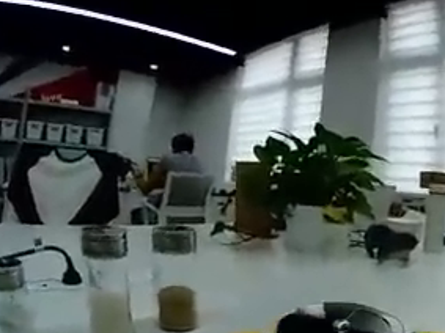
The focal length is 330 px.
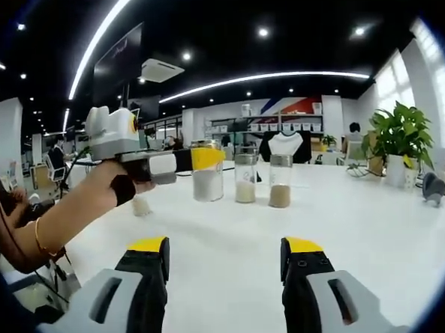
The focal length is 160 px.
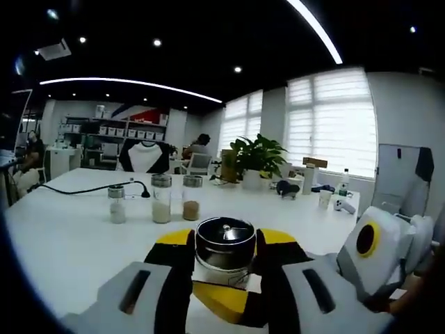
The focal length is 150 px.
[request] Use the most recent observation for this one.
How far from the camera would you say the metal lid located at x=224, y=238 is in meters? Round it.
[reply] about 0.1m
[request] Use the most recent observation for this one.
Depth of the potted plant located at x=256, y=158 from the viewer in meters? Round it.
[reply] about 0.9m
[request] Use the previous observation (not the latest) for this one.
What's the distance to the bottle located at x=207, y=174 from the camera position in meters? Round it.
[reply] about 0.2m
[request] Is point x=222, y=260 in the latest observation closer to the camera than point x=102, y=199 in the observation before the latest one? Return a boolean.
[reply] true
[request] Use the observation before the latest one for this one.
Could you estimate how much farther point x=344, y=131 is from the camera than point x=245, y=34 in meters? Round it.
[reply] about 1.6m
